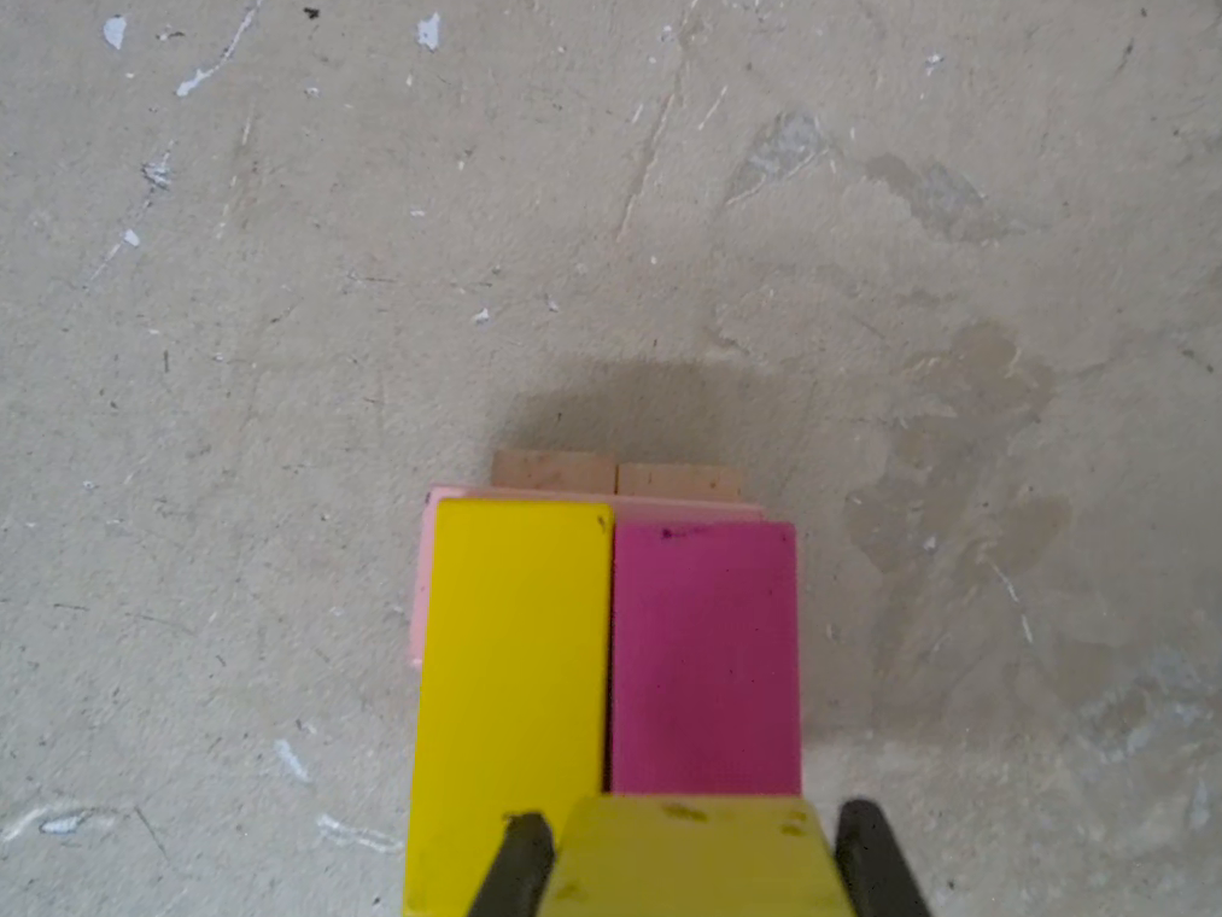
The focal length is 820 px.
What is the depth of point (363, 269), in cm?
18.0
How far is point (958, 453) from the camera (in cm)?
17.9
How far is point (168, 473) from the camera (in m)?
0.17
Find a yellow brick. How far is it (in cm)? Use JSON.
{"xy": [519, 612], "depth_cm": 12.6}
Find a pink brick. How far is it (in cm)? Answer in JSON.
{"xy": [703, 582], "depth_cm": 12.8}
